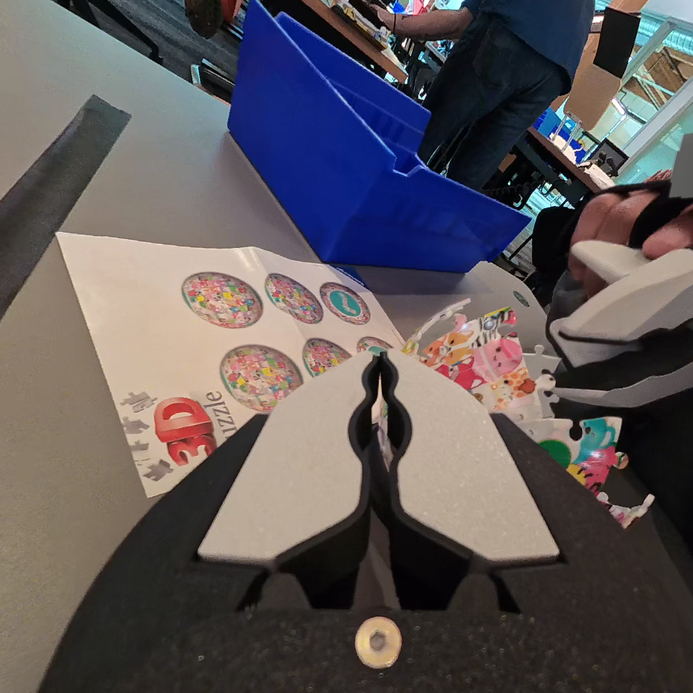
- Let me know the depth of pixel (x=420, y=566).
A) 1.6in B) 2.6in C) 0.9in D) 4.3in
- B
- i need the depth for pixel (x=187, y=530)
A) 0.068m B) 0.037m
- A
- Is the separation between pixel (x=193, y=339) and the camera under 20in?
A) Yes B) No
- A
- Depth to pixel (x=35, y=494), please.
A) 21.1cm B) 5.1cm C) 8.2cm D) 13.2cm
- D
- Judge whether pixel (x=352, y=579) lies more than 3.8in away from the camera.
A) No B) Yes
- B
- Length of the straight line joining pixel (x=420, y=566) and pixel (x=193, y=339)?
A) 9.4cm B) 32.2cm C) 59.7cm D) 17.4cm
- D
